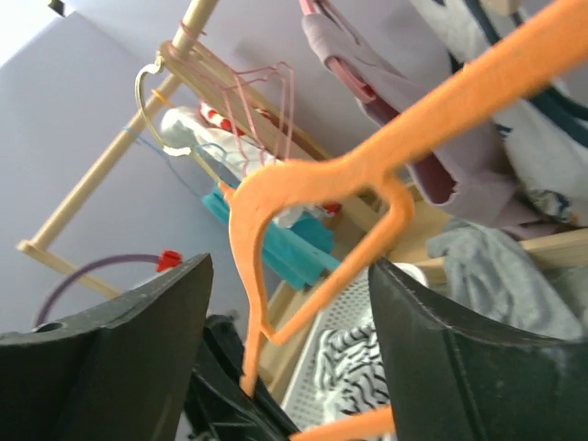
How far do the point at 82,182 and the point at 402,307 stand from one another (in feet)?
2.42

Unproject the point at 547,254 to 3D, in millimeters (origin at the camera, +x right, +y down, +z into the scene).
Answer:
(321, 46, 467)

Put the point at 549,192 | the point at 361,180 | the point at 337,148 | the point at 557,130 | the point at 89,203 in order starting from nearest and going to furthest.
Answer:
the point at 361,180, the point at 557,130, the point at 549,192, the point at 89,203, the point at 337,148

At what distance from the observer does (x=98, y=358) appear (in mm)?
69

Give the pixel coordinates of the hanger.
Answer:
(367, 165)

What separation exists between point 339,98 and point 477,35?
533mm

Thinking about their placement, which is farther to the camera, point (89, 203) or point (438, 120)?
point (89, 203)

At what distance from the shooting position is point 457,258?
53.0cm

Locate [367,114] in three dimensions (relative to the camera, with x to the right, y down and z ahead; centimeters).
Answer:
(6.3, -9.8, 34.0)

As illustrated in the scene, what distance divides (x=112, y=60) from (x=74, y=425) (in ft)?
3.53

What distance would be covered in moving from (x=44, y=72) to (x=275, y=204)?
0.98m

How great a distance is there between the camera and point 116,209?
85.6 cm

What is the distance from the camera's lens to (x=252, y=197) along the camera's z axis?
15.9 cm

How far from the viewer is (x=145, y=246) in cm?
87.6

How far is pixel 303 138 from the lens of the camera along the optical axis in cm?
86.3

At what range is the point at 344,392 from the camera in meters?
0.54

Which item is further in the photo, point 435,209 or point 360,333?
point 435,209

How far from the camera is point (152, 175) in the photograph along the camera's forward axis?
3.009 ft
